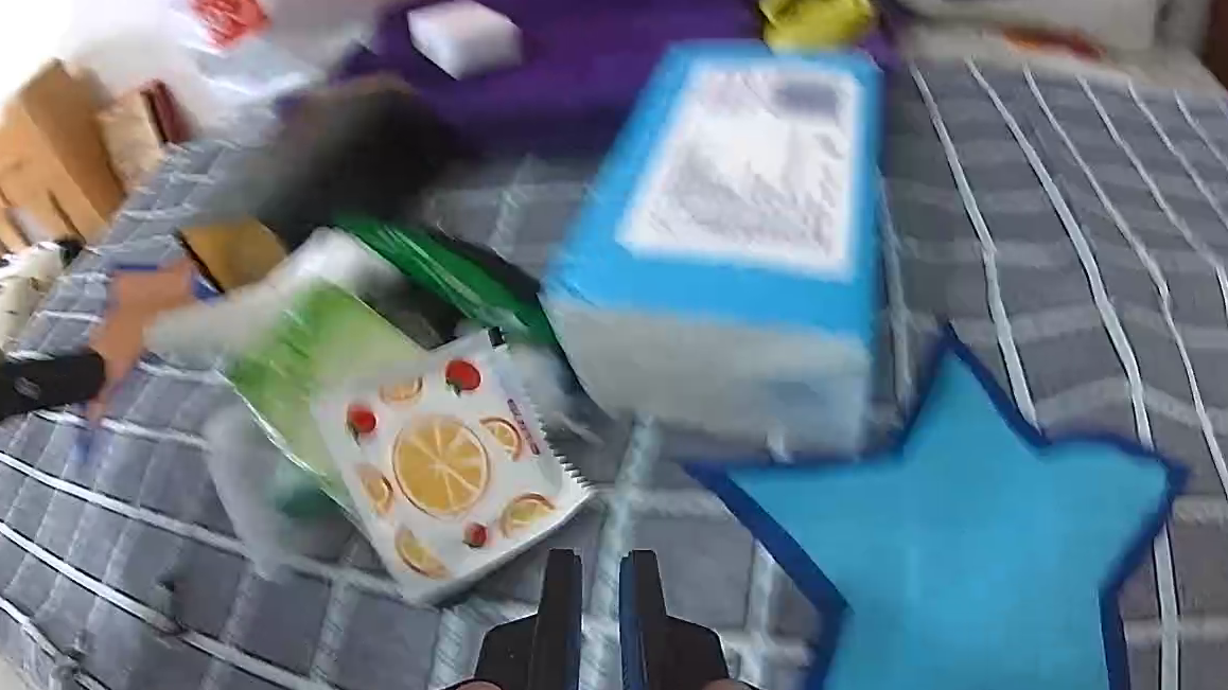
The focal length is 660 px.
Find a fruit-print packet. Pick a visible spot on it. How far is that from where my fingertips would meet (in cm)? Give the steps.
Where the fingertips would meet: pixel (600, 584), depth ≈ 12.9 cm
Fruit-print packet: pixel (449, 464), depth ≈ 18.8 cm
Forward = object depth − fingertip depth = 18.8 − 12.9 = 5.9 cm
Right of the fingertips ≈ -4.4 cm
Down from the fingertips ≈ -1.9 cm
Distance = √(forward² + right² + down²) = √(5.9² + (-4.4)² + (-1.9)²) = 7.6 cm
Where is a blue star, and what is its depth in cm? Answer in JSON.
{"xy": [961, 560], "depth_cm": 15.9}
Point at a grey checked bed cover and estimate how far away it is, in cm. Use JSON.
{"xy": [1143, 258], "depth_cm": 20.0}
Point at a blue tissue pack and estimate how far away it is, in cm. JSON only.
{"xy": [707, 297], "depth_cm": 16.5}
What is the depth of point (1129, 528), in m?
0.144
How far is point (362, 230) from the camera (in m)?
0.263
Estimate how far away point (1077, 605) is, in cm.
13.9
